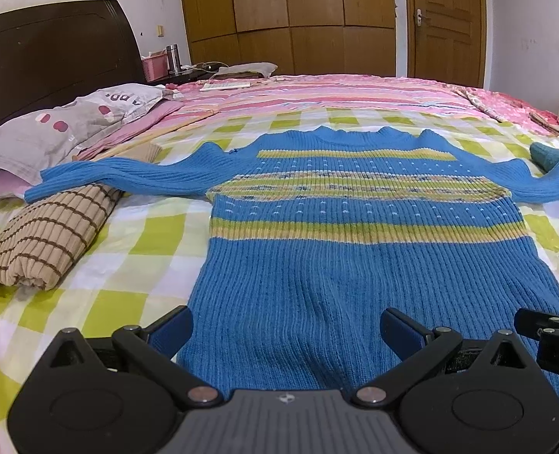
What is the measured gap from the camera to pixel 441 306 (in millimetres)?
179

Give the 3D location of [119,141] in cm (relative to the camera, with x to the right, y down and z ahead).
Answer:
(-41.3, -22.5, 63.8)

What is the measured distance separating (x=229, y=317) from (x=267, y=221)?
0.108m

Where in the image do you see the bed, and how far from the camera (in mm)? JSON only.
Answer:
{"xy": [138, 252], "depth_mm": 273}

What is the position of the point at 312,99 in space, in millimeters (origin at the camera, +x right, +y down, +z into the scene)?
(91, -357, 745)

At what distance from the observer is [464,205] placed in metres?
0.267

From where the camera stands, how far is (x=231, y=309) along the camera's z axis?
202 millimetres

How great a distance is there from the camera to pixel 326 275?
0.213 meters

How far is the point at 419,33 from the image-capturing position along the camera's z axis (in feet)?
6.875

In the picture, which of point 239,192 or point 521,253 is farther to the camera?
point 239,192

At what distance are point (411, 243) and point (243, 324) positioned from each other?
0.156m

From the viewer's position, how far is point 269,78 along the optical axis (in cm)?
122.2

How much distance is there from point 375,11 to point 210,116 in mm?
1935

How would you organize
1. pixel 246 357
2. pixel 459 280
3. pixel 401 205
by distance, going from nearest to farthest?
pixel 246 357 → pixel 459 280 → pixel 401 205

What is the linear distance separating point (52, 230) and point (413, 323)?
0.347 metres

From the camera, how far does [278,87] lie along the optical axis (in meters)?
0.929

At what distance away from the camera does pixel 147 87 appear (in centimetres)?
81.2

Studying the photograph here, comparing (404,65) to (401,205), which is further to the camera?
(404,65)
